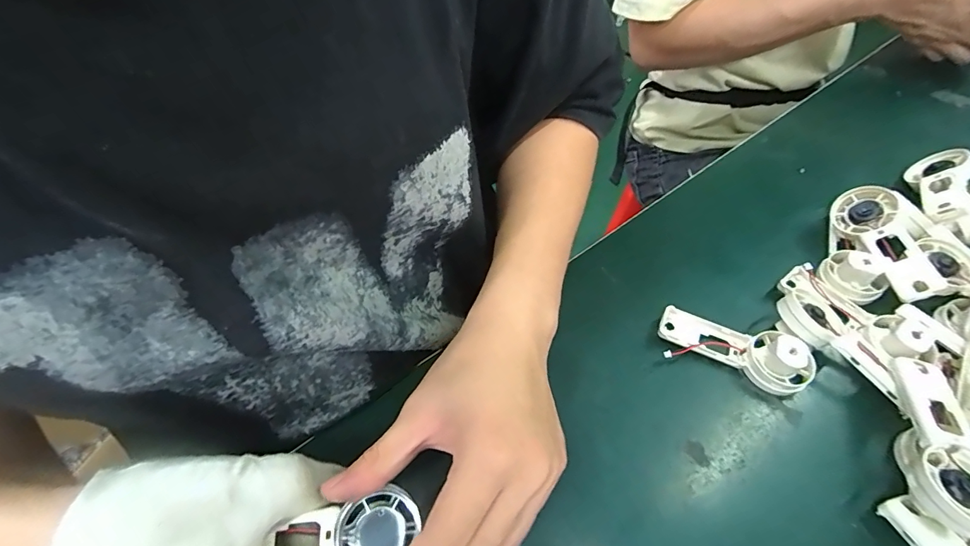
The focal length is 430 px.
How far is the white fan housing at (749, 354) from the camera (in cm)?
28.8
